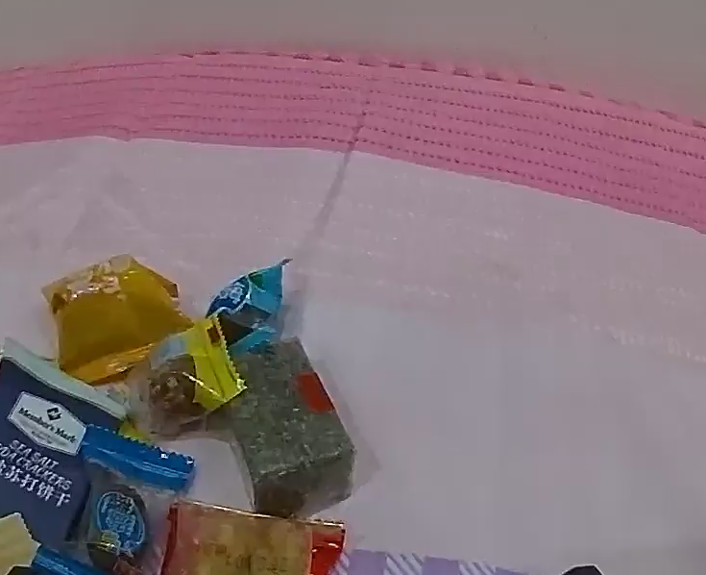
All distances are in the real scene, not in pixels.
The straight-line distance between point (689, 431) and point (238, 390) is 20.1 centimeters.
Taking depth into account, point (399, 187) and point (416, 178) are 1.5 centimeters apart.
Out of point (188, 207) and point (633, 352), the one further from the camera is point (188, 207).
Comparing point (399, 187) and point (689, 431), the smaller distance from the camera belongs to point (689, 431).
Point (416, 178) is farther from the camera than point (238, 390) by 14.2 centimeters.
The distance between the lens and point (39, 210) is 30.8 centimeters.
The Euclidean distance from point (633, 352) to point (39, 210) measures 32.6 centimeters.
